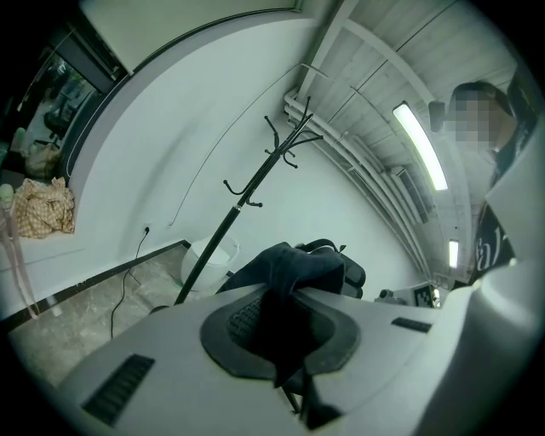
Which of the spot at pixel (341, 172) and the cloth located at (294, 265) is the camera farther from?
The spot at pixel (341, 172).

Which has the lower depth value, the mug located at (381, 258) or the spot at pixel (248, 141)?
I don't see the mug anywhere in the frame.

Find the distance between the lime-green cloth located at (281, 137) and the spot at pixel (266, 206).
This image doesn't seem to have a lime-green cloth in it.

